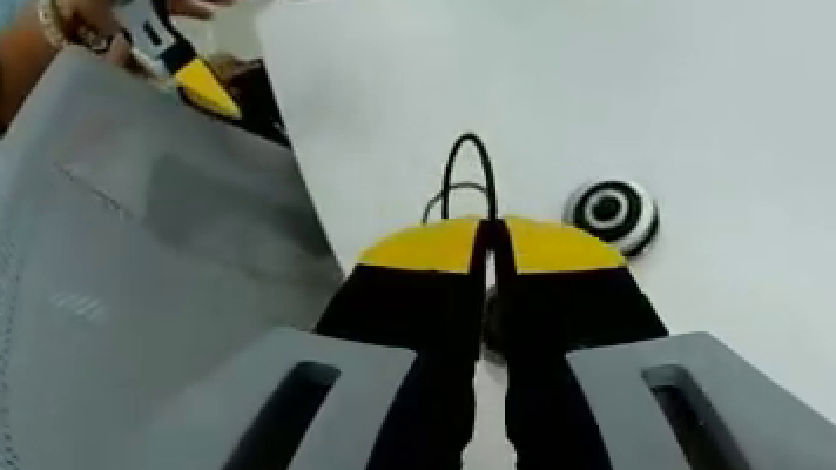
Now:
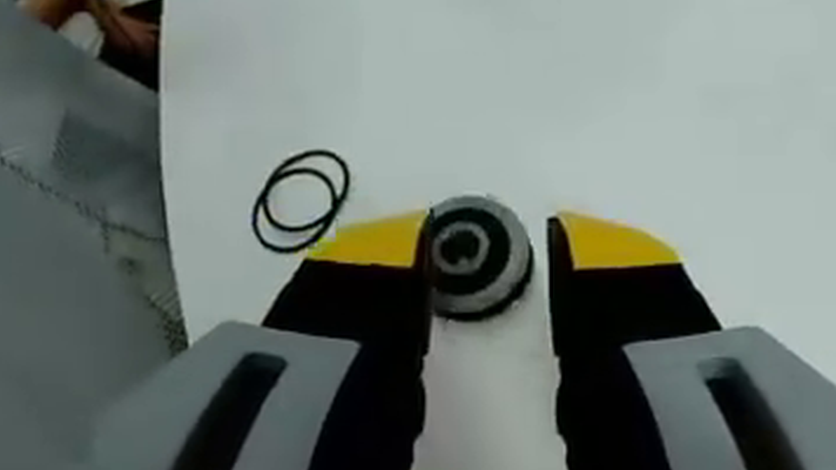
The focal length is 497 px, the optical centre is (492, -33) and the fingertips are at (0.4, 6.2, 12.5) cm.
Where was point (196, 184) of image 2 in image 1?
[355, 218]
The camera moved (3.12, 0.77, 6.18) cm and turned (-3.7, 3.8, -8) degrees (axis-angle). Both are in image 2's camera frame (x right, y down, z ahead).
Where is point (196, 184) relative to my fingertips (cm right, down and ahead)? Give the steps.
Same point in image 1: (355, 218)
Lens distortion: too large to triangulate
Estimated depth ≈ 20.3 cm
Right of the camera ≈ -15.1 cm
Down from the camera ≈ 11.0 cm
Offset = (right, down, depth) - fingertips = (-15.1, 11.0, 20.3) - (0.4, 6.2, 12.5) = (-15.5, 4.8, 7.8) cm
Between the fingers? no
